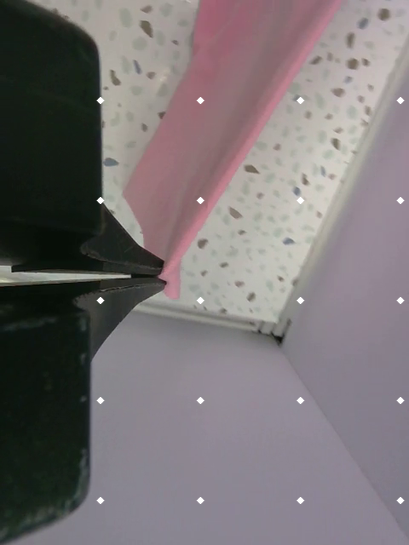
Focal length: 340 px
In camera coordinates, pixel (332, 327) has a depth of 57.6 centimetres.
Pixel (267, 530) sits 34.8 centimetres from the camera.
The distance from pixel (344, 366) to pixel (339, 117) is 39.8 centimetres.
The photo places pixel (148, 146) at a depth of 48.3 centimetres.
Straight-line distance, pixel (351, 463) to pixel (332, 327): 20.8 centimetres.
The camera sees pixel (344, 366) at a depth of 53.3 centimetres.
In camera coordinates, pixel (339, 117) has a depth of 52.7 centimetres.
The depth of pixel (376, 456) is 44.7 centimetres.
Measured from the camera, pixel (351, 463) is 47.3 centimetres away.
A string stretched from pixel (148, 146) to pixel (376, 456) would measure 53.4 centimetres.
